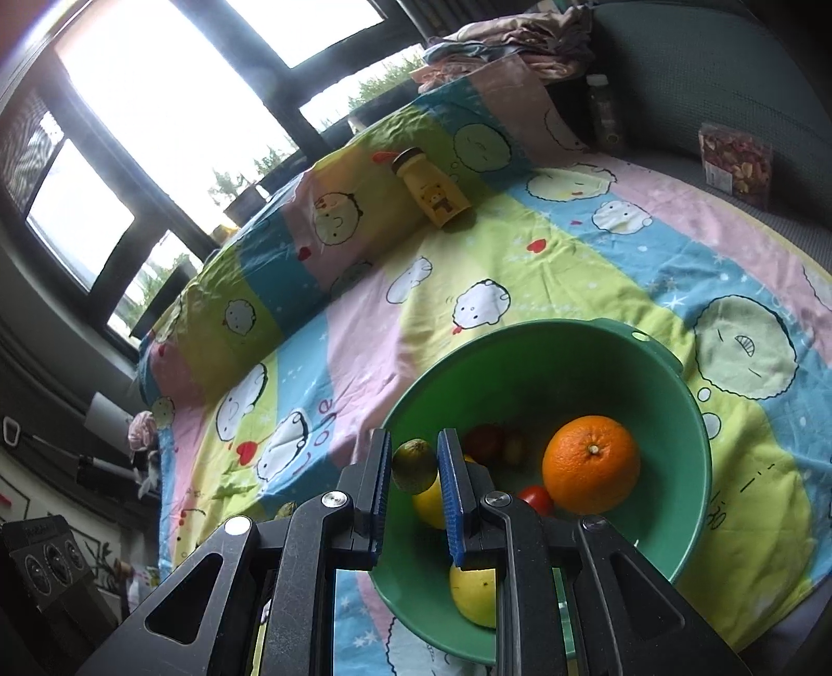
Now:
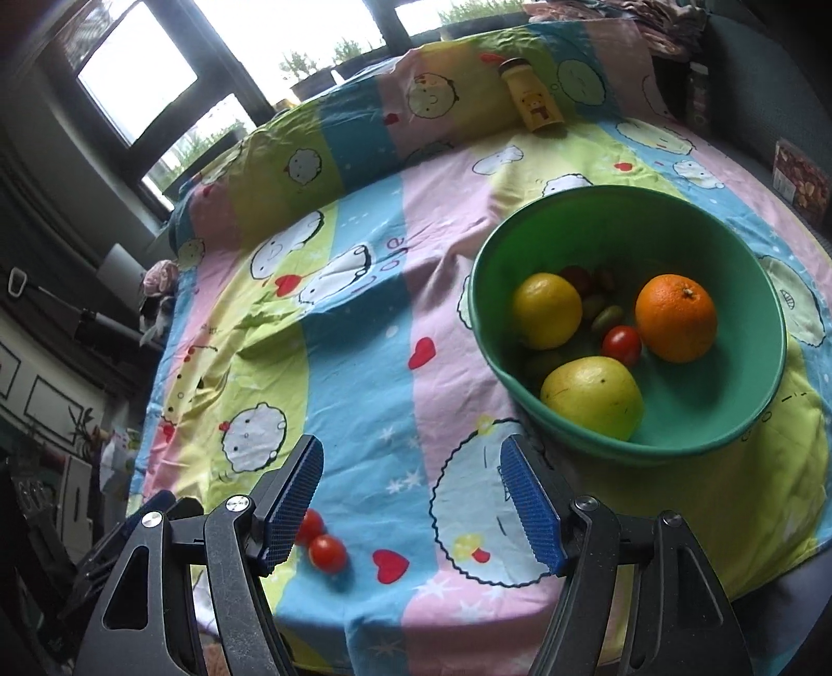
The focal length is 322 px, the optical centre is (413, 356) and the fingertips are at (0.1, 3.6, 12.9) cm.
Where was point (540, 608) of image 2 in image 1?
out of view
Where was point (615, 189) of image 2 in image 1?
[504, 332]
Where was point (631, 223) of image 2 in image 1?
[533, 358]
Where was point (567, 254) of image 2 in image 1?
[473, 407]
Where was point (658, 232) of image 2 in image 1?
[564, 357]
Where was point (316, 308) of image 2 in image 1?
[269, 488]
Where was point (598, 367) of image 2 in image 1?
[480, 574]
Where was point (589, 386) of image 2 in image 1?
[475, 589]
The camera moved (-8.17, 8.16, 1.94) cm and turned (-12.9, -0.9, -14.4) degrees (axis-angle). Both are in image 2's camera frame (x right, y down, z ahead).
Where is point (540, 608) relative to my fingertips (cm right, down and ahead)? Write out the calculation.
Match in image 1: out of view, so can't triangulate
Depth by eye ≈ 11.0 cm
Right of the camera ≈ 6.1 cm
Down from the camera ≈ 12.2 cm
From the fingertips = (right, down, depth) - fingertips = (6.1, 12.2, 11.0) - (0.1, 3.6, 12.9) = (6.0, 8.6, -1.9) cm
Between the fingers? no
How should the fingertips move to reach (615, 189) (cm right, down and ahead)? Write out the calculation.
Match in image 1: (504, 332)
Lens distortion: too large to triangulate
Depth by eye ≈ 18.6 cm
Right of the camera ≈ 15.5 cm
Down from the camera ≈ -12.8 cm
From the fingertips = (right, down, depth) - fingertips = (15.5, -12.8, 18.6) - (0.1, 3.6, 12.9) = (15.4, -16.4, 5.7) cm
Between the fingers? no
